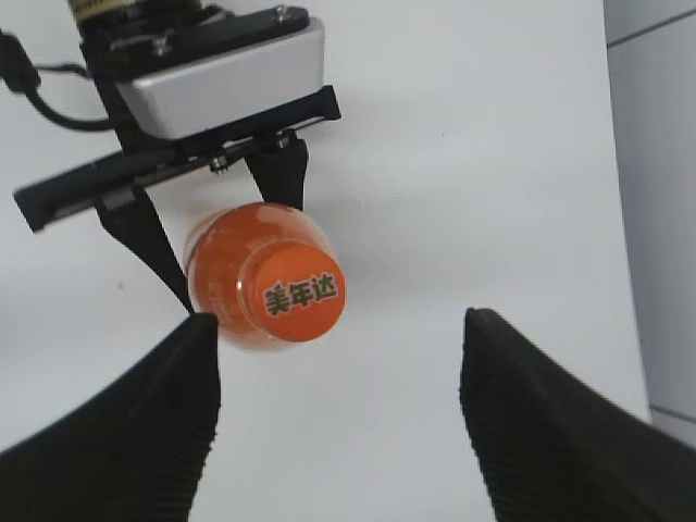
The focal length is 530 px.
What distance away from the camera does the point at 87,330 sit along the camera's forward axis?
35.7 centimetres

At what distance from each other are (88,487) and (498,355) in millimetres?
67

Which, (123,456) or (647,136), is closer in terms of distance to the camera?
(123,456)

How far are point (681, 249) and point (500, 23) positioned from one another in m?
0.28

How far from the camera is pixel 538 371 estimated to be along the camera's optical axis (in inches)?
3.56

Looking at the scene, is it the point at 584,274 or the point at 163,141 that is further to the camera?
the point at 584,274

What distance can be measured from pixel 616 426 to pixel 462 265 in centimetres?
37.0

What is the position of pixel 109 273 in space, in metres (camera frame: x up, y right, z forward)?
(-0.022, -0.162, 0.361)

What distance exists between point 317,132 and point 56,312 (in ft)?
0.71

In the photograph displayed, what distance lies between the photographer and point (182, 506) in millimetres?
96

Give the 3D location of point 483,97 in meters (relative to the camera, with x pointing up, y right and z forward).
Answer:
(0.120, 0.111, 0.448)

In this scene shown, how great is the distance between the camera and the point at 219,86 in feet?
0.60

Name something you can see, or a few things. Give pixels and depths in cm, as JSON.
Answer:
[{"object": "cap", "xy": [301, 293], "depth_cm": 16.0}]

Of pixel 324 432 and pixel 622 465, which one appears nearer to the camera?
pixel 622 465

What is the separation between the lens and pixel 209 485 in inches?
14.89

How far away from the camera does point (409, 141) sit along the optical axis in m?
0.43

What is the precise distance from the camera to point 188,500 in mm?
100

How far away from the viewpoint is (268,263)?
159 millimetres
